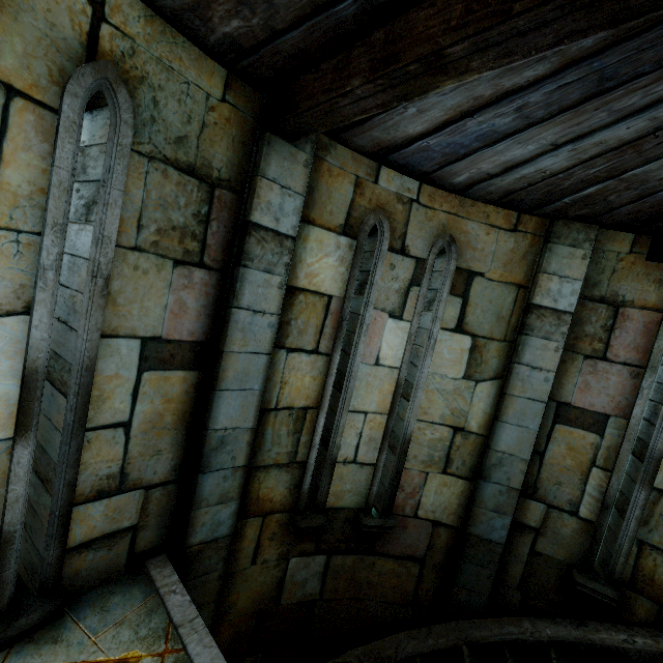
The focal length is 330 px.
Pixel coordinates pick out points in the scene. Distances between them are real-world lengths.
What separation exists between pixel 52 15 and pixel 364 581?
5.85 metres

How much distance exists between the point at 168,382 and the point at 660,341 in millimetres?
5085

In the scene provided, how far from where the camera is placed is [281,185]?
112 inches

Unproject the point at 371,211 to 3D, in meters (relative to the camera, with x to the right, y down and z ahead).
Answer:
(0.43, -1.28, 3.54)

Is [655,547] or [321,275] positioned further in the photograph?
[655,547]

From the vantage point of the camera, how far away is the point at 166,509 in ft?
9.66

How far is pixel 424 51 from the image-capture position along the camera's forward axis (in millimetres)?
1562

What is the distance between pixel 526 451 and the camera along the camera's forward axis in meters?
4.04

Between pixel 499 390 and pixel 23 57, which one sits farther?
pixel 499 390

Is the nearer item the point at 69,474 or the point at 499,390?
the point at 69,474

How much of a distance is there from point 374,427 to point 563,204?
125 inches

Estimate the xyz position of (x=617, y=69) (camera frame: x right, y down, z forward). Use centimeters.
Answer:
(149, -136, 172)

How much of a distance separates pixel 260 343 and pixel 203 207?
1.22 m

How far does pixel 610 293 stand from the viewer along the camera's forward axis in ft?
12.6

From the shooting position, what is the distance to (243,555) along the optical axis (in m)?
3.62

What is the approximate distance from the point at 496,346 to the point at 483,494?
6.11ft

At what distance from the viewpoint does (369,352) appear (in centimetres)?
384

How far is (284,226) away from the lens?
2.95m

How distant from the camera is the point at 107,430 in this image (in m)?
2.44

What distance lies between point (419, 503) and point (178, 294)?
3796 millimetres

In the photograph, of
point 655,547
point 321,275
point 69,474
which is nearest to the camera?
point 69,474

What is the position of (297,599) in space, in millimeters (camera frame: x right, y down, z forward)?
(-413, 3288, 4070)

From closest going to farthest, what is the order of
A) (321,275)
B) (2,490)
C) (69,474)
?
(2,490)
(69,474)
(321,275)
